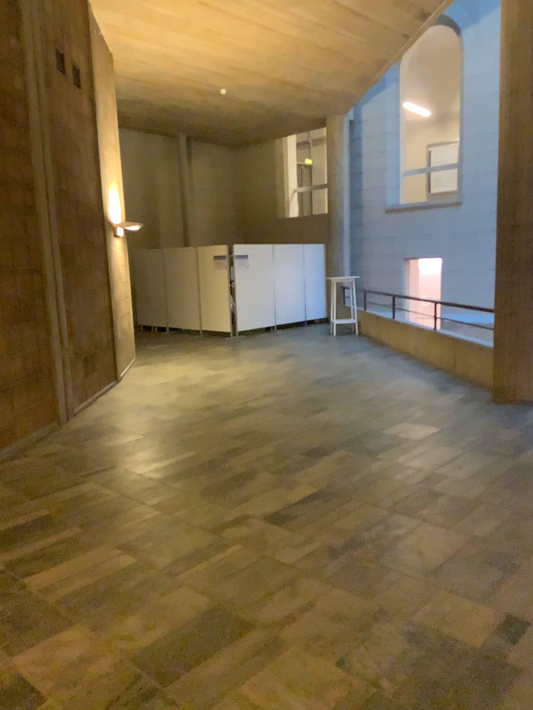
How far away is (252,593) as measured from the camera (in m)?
2.73

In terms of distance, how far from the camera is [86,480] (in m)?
4.25

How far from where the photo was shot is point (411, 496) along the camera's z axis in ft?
12.3

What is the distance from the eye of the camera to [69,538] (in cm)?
334

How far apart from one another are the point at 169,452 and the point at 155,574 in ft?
6.41

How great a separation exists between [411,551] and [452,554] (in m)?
0.21

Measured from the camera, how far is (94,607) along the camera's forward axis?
266cm

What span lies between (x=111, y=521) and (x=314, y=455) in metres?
1.73

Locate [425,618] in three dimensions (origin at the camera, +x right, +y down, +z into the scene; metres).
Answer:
(0.68, 1.16, 2.50)

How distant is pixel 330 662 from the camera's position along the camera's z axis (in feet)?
7.38

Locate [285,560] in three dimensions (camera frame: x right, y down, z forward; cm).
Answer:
(11, 110, 303)

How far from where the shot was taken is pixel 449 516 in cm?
345

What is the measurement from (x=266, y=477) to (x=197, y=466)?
0.60m

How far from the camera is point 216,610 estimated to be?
2.61m

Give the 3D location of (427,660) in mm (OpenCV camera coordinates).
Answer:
(621, 1200, 2248)

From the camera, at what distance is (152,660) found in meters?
2.30
